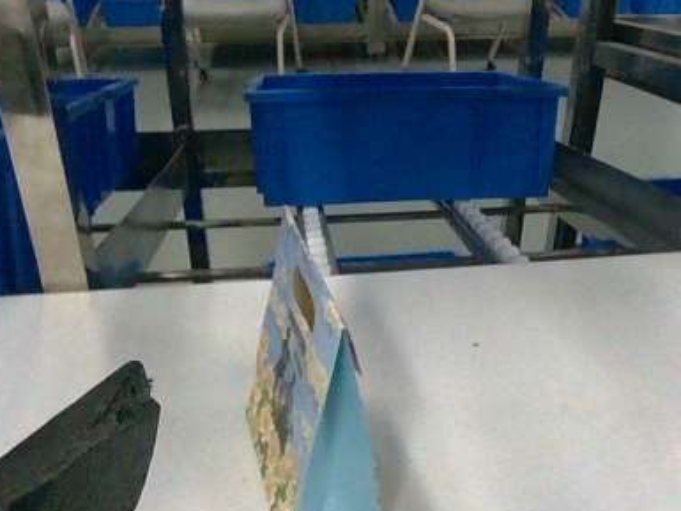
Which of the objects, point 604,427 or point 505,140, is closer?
point 604,427

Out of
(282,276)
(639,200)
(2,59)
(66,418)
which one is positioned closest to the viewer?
(66,418)

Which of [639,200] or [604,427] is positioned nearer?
[604,427]

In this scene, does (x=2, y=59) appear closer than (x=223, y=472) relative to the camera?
No

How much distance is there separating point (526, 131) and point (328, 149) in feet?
0.98

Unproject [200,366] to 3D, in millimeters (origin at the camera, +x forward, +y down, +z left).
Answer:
(539, 83, 103)

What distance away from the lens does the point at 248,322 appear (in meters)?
0.58

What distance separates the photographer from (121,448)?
3.58 inches

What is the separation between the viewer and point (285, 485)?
0.40m

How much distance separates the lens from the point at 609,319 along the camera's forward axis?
0.58 meters

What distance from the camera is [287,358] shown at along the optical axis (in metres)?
0.41

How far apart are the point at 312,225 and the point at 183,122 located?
0.45 meters

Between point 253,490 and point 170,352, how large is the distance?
15.8 centimetres

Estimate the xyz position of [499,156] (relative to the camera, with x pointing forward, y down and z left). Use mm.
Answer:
(1063, -151, -242)

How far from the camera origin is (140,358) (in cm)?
55.0

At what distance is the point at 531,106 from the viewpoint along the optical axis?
1038 millimetres

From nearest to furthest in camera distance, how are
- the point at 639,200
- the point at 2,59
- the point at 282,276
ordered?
1. the point at 282,276
2. the point at 2,59
3. the point at 639,200

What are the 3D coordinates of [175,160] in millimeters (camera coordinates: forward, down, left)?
(1193, -159, 271)

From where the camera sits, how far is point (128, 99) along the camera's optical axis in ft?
4.06

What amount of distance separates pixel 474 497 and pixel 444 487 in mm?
19

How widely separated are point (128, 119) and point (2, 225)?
0.59m

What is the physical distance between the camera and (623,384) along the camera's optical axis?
0.51m

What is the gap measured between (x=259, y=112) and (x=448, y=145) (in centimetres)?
28.2
